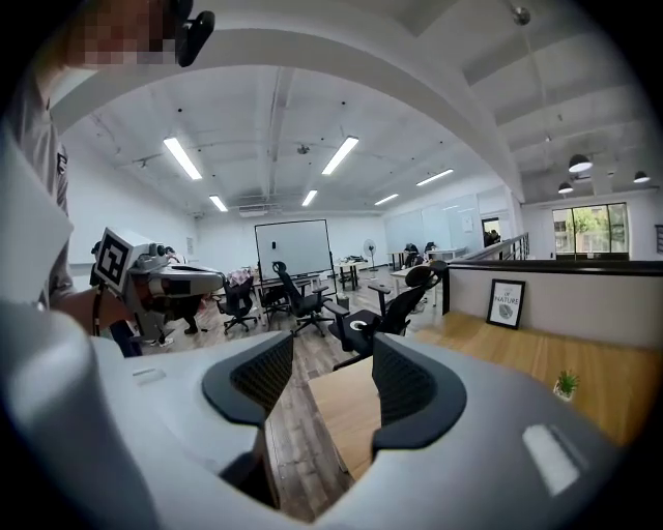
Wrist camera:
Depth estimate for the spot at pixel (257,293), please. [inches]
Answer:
The depth is 103.2 in.
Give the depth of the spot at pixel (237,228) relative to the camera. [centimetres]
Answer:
About 529.2 cm.
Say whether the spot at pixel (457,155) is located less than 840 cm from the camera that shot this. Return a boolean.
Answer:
true
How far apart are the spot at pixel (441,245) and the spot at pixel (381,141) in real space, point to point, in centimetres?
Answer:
410.0 cm
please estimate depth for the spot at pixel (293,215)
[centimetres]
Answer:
Maybe 575.4 cm.
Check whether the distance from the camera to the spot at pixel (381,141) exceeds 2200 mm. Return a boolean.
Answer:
true
